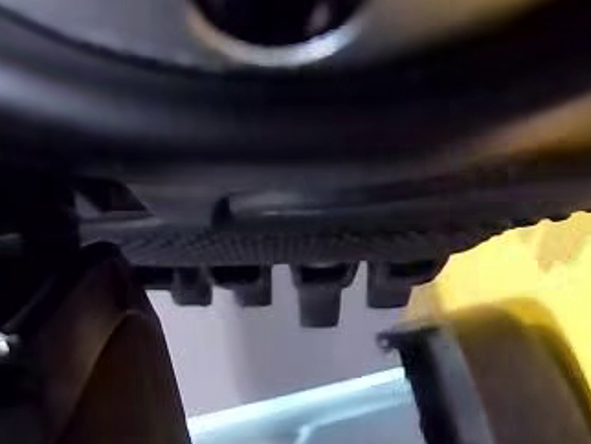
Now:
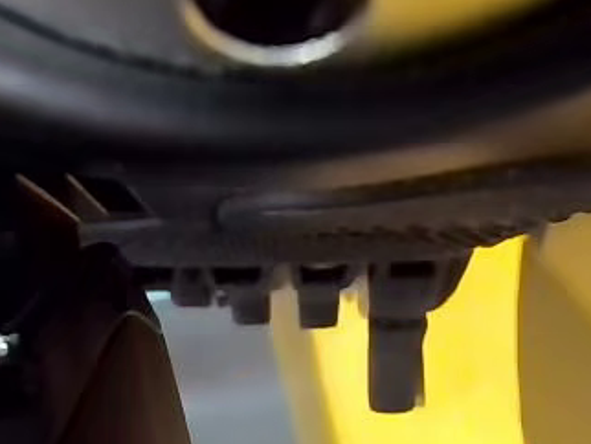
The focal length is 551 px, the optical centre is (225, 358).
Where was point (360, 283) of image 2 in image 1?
on the gripper
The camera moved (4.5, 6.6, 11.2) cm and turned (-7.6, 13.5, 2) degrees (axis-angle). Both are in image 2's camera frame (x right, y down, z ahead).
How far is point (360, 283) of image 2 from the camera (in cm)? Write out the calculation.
Same point in image 1: it moves with the camera, so can't triangulate
Estimated depth ~ 11.1 cm
